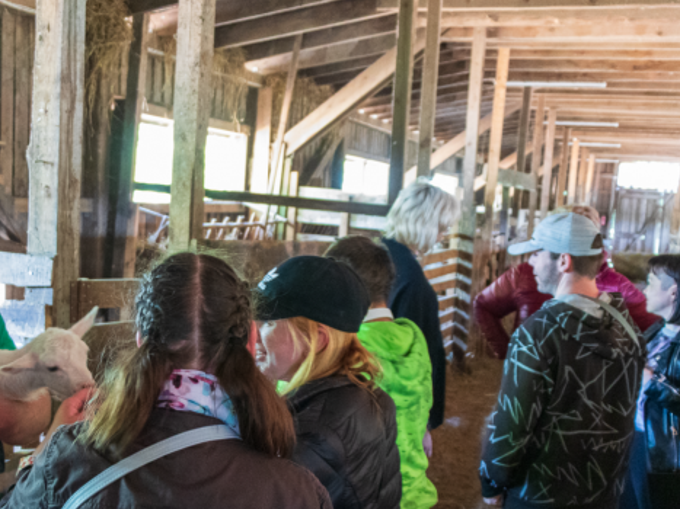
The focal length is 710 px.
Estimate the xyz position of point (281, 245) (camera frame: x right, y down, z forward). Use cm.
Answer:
(-52, -8, 629)

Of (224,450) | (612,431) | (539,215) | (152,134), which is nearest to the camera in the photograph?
(224,450)

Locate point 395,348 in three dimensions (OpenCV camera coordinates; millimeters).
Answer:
(176, 307, 2331)

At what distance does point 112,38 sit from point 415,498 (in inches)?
235

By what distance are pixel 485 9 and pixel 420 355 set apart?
6.52 metres

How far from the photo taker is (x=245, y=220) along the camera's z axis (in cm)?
1062

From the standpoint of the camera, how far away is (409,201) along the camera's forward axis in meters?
3.53

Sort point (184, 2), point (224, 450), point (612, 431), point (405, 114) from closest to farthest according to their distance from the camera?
point (224, 450)
point (612, 431)
point (184, 2)
point (405, 114)

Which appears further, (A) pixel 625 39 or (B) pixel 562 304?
(A) pixel 625 39

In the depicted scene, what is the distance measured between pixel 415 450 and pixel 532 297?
2.12 metres

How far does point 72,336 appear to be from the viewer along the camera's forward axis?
187 cm

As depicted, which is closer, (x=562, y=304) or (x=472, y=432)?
(x=562, y=304)

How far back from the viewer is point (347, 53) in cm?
1044

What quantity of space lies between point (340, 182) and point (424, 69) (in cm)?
642

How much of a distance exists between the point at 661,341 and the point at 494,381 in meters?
5.41

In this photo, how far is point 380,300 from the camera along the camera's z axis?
8.20ft

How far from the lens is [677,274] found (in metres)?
3.12

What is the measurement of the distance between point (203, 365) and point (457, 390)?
6.92m

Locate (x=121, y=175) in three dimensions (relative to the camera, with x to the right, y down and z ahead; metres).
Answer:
(-2.30, -0.84, 7.34)

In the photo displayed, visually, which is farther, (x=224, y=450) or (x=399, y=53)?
(x=399, y=53)

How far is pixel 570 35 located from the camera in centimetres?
921

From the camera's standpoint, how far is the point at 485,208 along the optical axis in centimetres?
1012

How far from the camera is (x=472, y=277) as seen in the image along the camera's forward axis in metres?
9.29
